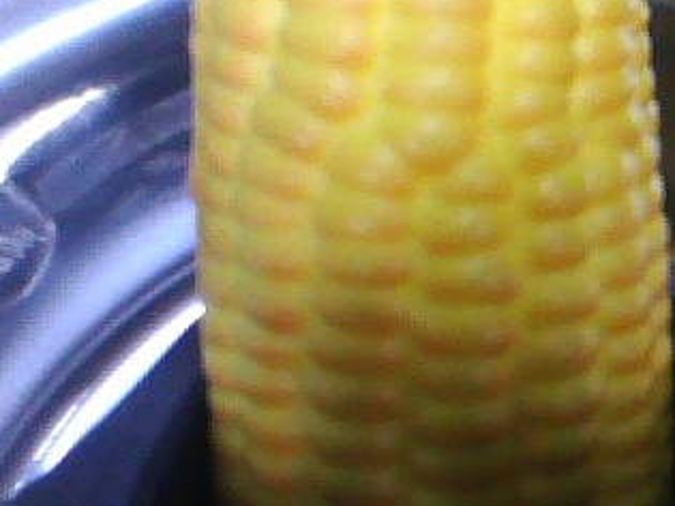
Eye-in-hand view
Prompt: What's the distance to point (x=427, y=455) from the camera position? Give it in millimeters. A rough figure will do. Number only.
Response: 93

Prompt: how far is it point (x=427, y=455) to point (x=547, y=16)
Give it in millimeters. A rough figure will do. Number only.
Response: 39

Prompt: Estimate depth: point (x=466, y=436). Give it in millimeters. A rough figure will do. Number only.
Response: 92

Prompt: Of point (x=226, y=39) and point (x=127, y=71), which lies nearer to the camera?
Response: point (x=226, y=39)

